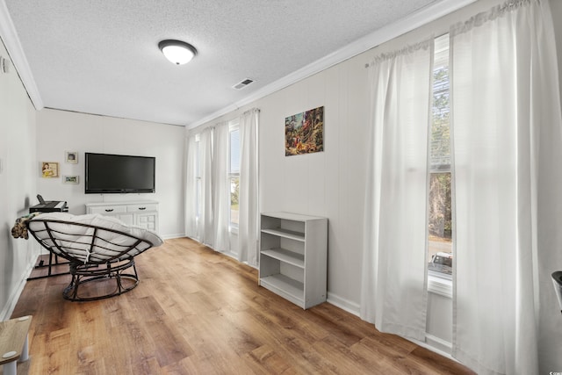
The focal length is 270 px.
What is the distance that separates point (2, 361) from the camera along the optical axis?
1.36 meters

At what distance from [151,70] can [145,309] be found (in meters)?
2.57

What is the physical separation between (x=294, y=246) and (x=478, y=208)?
77.2 inches

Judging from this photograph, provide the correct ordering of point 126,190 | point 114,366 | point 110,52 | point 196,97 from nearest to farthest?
1. point 114,366
2. point 110,52
3. point 196,97
4. point 126,190

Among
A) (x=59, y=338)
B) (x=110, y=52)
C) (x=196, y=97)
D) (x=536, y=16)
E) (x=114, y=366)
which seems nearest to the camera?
(x=536, y=16)

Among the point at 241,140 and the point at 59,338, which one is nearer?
the point at 59,338

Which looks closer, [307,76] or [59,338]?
[59,338]

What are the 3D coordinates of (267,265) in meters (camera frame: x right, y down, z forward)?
(-0.17, 0.95, 3.33)

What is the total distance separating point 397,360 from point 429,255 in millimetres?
780

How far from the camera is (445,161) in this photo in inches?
78.5

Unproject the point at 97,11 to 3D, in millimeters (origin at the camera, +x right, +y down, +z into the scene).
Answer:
(-1397, -1334, 2072)

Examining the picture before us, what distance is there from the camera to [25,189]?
351 cm

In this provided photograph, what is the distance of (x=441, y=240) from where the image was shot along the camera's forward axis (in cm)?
203

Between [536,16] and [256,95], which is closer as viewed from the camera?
[536,16]

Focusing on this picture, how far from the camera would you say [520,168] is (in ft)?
5.04

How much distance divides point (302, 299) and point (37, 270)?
3.69 meters

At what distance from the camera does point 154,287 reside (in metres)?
3.17

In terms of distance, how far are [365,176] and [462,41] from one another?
3.85ft

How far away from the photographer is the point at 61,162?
15.7 ft

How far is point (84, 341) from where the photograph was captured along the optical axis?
2.08 m

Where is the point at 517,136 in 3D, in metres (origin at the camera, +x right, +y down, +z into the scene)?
(1.35, -0.29, 1.56)

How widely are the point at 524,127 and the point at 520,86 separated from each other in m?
0.24

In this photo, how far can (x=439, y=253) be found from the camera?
2.04 meters
